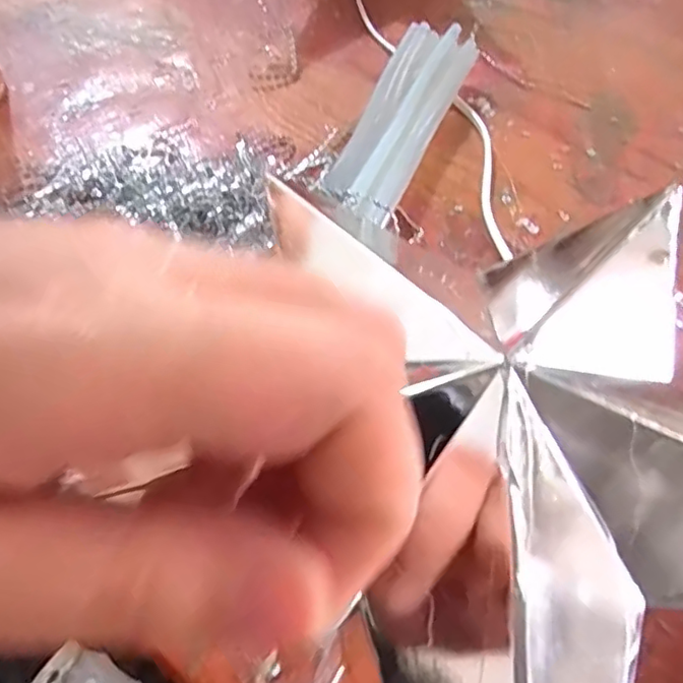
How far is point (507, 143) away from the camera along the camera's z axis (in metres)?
0.372

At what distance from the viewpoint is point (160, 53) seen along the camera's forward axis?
44.0 cm

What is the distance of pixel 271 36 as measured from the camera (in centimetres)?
45.4

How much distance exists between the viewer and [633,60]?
16.81 inches

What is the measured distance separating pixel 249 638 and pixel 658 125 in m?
0.410

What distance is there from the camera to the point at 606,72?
1.374ft

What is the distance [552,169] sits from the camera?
0.361m

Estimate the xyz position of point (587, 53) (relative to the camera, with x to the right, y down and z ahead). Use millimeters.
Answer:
(172, -202, 432)

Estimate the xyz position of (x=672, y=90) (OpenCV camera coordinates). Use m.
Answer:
(0.218, -0.165, 0.408)

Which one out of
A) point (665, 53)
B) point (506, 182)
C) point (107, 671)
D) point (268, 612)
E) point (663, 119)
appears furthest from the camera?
point (107, 671)

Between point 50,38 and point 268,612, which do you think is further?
point 50,38

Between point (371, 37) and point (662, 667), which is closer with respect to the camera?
point (662, 667)

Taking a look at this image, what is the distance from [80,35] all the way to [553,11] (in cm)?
35.5

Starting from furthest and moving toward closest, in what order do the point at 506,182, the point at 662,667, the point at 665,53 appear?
1. the point at 665,53
2. the point at 506,182
3. the point at 662,667

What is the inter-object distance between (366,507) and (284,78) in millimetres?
391

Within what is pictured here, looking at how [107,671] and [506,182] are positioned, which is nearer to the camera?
[506,182]

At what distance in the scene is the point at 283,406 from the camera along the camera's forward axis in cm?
8.0

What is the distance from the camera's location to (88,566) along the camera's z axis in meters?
0.083

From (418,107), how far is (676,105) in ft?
0.582

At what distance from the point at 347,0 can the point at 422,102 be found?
0.170 metres

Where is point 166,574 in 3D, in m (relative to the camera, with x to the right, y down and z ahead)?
(-0.024, 0.032, 0.085)

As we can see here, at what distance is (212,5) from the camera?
48.2cm
